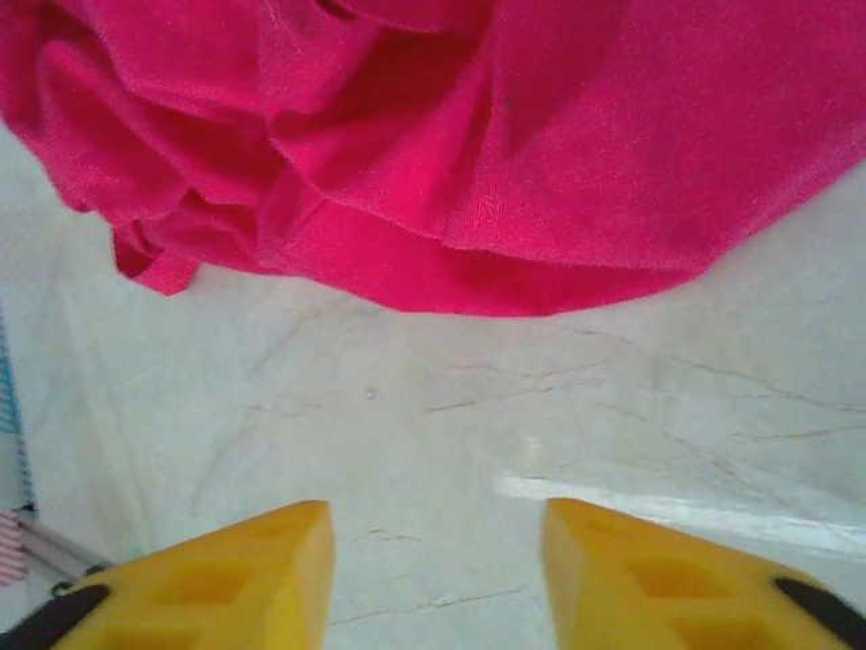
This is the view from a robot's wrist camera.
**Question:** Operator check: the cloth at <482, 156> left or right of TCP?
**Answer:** Right

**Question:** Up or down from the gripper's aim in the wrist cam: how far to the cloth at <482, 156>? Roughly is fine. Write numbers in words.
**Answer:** Fifty-three millimetres up

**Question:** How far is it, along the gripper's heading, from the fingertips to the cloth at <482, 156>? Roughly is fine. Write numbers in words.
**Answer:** Sixty-one millimetres

